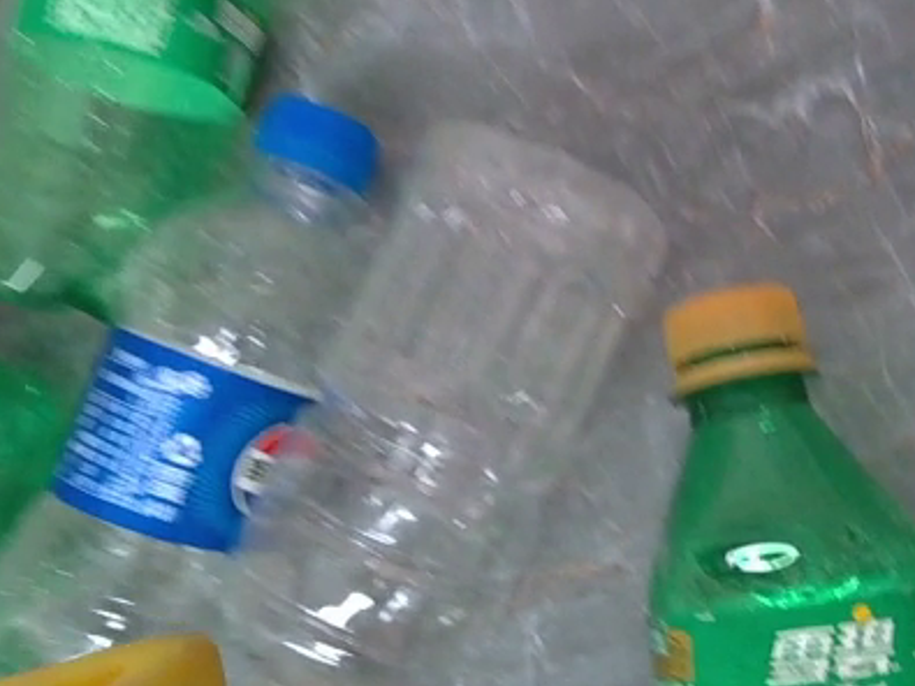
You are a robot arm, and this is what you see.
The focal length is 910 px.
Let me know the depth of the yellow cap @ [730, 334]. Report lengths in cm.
18.5
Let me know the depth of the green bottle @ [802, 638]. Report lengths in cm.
15.7
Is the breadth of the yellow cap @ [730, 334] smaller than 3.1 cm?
Yes
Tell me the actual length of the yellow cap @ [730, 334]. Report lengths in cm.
2.8
